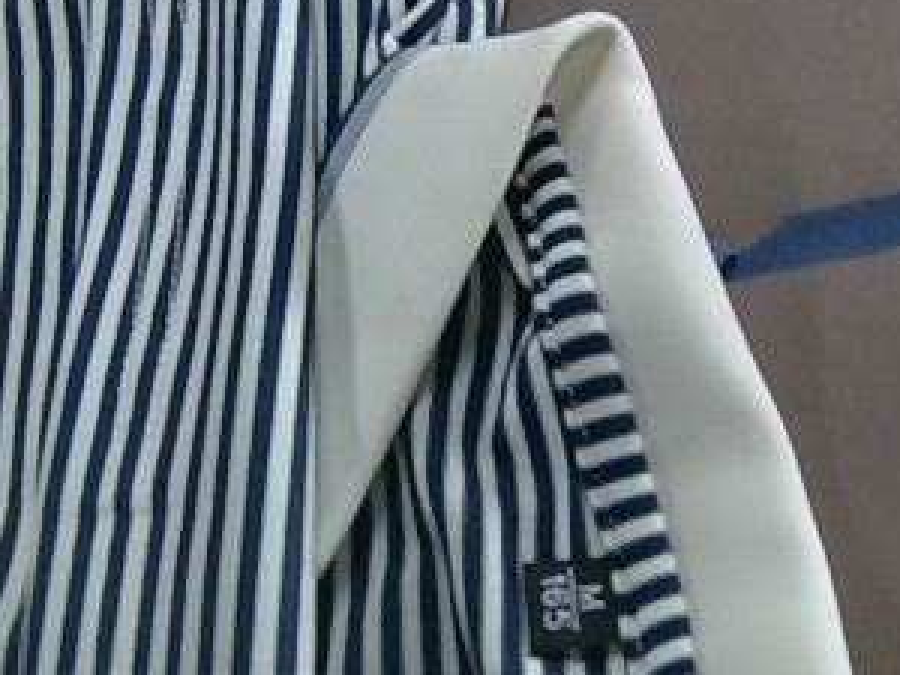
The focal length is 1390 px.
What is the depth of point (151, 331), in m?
0.231
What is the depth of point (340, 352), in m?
0.213
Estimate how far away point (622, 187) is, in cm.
20.5
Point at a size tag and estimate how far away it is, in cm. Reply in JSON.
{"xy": [568, 595], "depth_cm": 19.1}
